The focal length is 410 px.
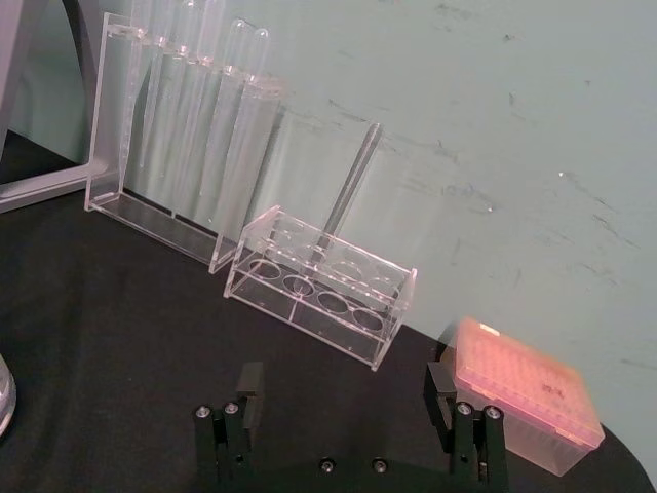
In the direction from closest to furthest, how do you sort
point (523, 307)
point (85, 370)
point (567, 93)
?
1. point (85, 370)
2. point (567, 93)
3. point (523, 307)

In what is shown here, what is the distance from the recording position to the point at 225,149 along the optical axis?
0.423 metres

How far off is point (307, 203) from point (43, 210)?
0.256m

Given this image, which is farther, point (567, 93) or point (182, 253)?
point (182, 253)

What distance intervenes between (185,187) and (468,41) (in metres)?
0.319

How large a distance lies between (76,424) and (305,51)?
33.7cm

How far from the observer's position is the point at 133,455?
0.747 ft

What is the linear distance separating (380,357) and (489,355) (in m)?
0.093

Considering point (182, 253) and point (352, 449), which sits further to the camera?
point (182, 253)

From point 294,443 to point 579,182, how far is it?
310 mm

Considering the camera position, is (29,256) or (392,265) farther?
(392,265)

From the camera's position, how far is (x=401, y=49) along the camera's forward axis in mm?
344

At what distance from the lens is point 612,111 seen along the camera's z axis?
0.316 metres

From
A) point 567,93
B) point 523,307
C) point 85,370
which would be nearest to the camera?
point 85,370

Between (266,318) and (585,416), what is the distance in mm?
273

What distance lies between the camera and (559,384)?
1.131 ft

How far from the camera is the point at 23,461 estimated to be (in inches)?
8.11

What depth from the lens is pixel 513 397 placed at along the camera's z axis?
31.6cm

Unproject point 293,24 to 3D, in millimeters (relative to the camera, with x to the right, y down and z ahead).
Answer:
(-30, -201, 363)

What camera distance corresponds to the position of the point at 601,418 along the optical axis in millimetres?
410

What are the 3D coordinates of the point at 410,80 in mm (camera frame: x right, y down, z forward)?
(73, -145, 351)

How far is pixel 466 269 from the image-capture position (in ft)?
1.304

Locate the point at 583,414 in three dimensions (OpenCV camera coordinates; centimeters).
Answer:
(20.6, 13.4, 32.0)
